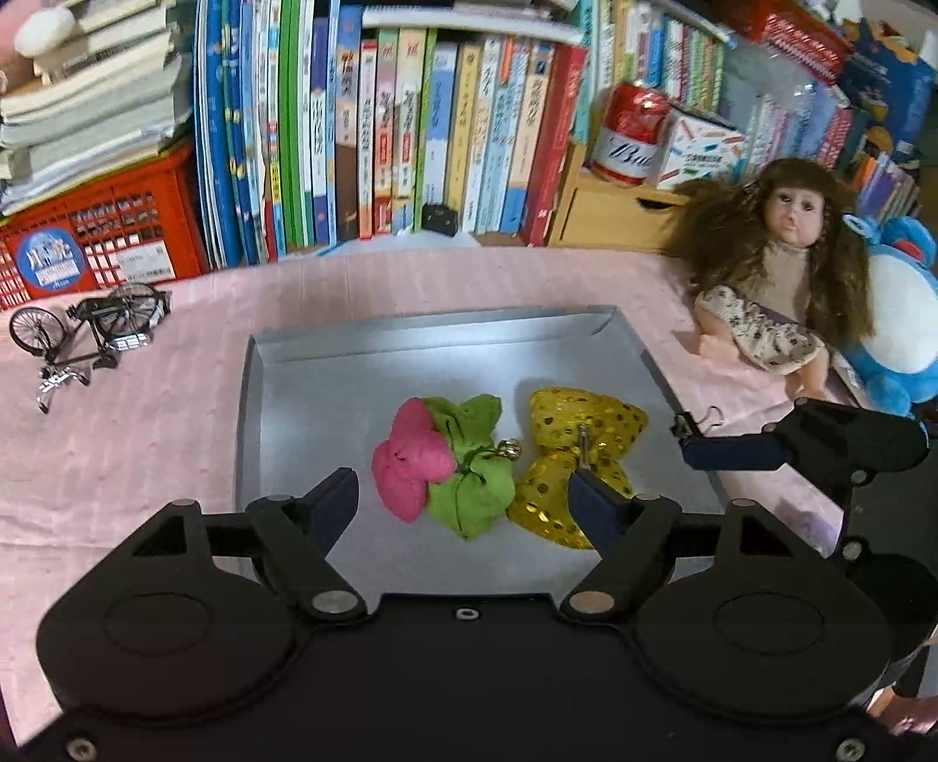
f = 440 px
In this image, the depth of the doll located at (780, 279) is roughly 14.3 inches.
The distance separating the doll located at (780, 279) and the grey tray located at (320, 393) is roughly 17.6 inches.
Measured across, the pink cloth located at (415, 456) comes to 1.4 inches.
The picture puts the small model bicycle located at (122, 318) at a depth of 11.8 inches.
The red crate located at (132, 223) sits 11.8 inches from the camera.
